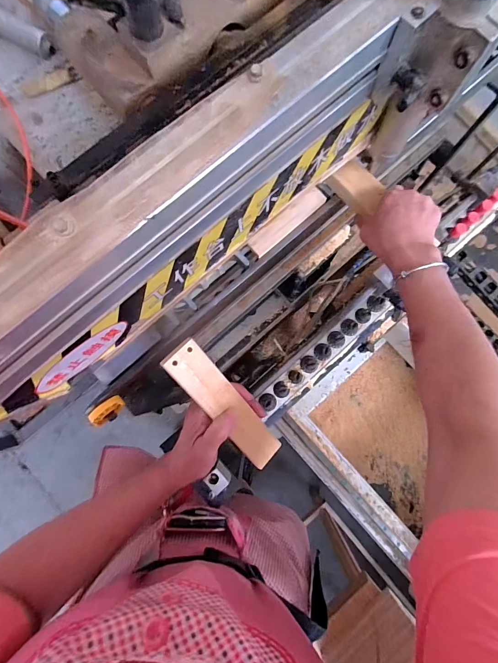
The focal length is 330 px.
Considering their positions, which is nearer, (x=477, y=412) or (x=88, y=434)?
(x=477, y=412)

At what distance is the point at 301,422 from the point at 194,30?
0.963 metres

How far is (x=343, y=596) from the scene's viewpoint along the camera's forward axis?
0.669 metres

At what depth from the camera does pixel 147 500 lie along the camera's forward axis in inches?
14.61

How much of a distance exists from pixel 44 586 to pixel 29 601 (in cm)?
1.4

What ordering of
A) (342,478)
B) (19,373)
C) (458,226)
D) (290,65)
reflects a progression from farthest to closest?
(342,478)
(458,226)
(19,373)
(290,65)

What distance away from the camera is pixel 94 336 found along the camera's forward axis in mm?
314

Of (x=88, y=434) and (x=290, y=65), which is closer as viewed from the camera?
(x=290, y=65)

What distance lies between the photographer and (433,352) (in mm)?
317

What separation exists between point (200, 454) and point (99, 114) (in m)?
0.649

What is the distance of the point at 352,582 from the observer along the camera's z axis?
680 mm

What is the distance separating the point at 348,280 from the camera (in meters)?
0.616

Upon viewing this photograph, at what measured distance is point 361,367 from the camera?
1340 millimetres

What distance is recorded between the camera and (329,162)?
378 millimetres

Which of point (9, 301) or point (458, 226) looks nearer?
point (9, 301)

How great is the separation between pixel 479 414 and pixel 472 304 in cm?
130.1

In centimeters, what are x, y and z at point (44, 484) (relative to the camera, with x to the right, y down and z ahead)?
(-78.5, 58.9, 129.2)

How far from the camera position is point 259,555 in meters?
0.475

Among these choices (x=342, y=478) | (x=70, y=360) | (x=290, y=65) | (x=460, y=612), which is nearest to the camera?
(x=460, y=612)

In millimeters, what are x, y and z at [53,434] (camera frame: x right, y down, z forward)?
(-747, 398, 1289)

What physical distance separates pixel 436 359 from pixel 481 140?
4.354 feet

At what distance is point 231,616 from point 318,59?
402 millimetres

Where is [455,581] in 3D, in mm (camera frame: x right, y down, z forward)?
(131, 159, 203)
